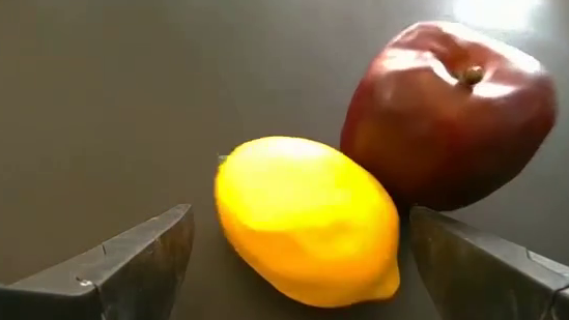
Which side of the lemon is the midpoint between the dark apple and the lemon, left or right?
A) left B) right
B) right
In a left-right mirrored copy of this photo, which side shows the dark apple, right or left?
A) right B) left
B) left
